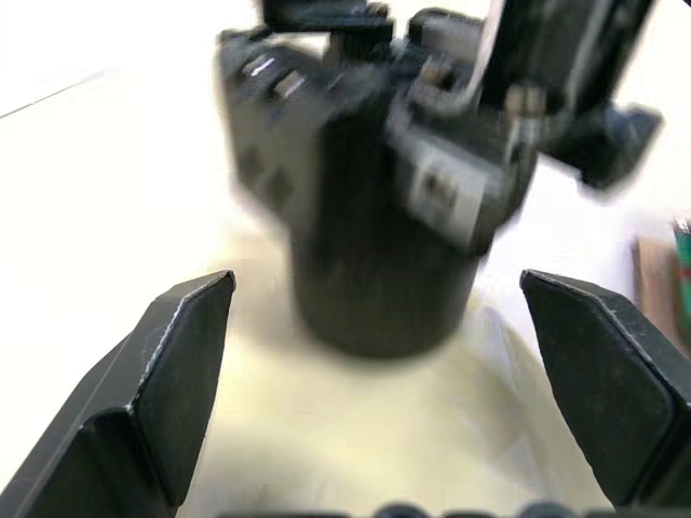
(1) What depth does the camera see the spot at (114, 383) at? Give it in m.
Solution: The estimated depth of the spot at (114, 383) from the camera is 0.060 meters.
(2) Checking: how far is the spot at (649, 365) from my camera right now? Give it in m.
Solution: The spot at (649, 365) is at a depth of 0.061 meters.
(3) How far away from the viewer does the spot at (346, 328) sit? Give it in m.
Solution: The distance from the camera to the spot at (346, 328) comes out to 0.098 meters.
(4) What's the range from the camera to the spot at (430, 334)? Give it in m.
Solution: In camera coordinates, the spot at (430, 334) has a depth of 0.100 meters.
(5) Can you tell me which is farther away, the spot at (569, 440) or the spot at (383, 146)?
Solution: Comparing how far the spot at (569, 440) and the spot at (383, 146) are from the camera, the farther is the spot at (569, 440).
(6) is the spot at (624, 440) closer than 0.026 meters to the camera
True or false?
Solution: False.
